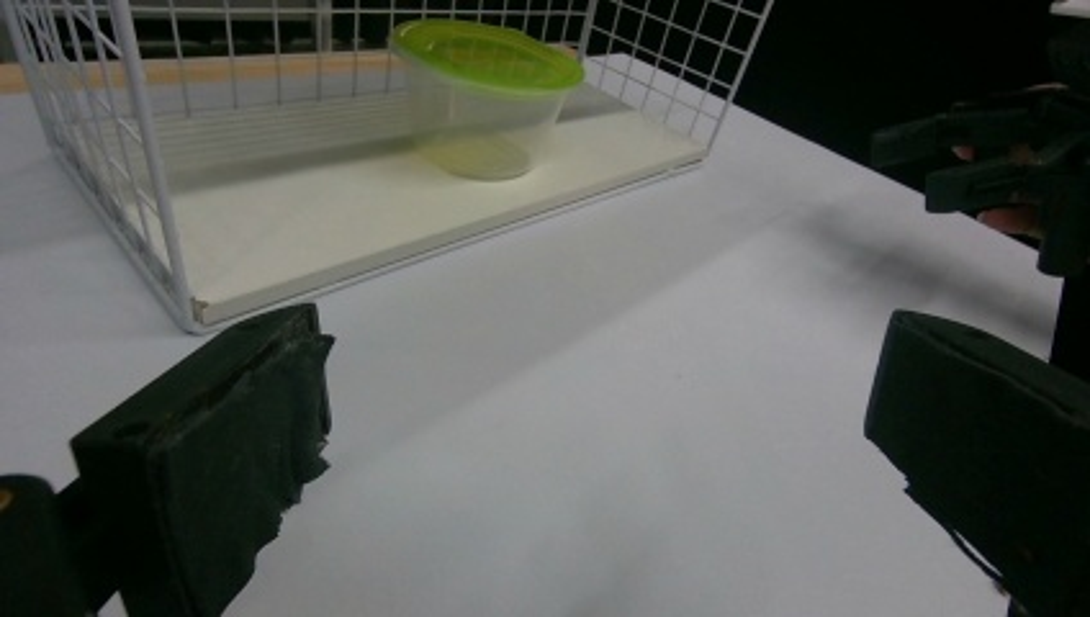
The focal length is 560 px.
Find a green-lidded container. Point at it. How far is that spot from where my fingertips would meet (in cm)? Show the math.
Where the fingertips would meet: at (595, 340), depth: about 11.2 cm
Green-lidded container: at (494, 80), depth: about 27.7 cm
Forward = object depth - fingertip depth = 27.7 - 11.2 = 16.5 cm
Right of the fingertips: about -3.4 cm
Down from the fingertips: about -12.0 cm
Total distance = sqrt(forward^2 + right^2 + down^2) = sqrt(16.5^2 + (-3.4)^2 + (-12.0)^2) = 20.7 cm
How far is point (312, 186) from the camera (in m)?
0.277
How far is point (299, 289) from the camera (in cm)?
23.1
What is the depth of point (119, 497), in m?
0.054
